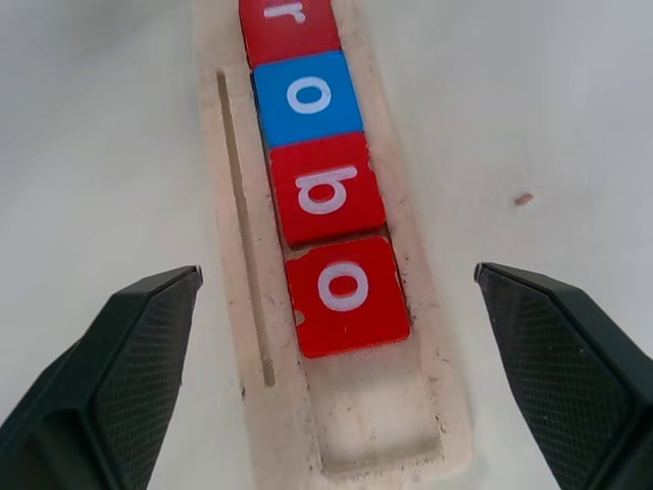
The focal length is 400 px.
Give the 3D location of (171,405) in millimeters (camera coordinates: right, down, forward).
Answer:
(-31, 33, 82)

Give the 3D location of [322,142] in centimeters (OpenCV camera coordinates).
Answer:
(0.1, -3.1, 12.2)

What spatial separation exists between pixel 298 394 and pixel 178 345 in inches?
1.47

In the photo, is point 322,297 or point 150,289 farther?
point 322,297

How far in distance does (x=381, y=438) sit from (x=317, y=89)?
10.6 centimetres

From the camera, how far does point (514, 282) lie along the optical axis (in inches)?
3.31

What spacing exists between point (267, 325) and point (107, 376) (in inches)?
2.26

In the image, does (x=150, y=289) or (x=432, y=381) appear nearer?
(x=150, y=289)

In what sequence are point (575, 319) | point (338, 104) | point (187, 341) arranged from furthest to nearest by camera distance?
point (338, 104)
point (187, 341)
point (575, 319)

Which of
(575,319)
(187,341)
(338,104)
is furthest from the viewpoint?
(338,104)

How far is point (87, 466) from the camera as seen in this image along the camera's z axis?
0.192 feet

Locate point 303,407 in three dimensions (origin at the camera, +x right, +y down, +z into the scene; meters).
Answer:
(-0.004, 0.043, 0.106)

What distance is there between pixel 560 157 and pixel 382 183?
2.66 inches

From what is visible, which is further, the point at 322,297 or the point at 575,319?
the point at 322,297

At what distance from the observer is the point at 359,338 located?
10.3 centimetres

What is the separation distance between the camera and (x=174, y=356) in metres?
0.084

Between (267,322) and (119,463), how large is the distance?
56 millimetres

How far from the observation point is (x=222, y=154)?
0.133 metres

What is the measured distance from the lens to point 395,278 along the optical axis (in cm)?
10.9

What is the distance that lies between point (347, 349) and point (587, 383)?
0.053 metres

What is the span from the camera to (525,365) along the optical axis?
82mm

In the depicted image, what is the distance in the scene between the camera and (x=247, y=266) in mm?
120

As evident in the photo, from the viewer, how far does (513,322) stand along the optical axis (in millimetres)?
84
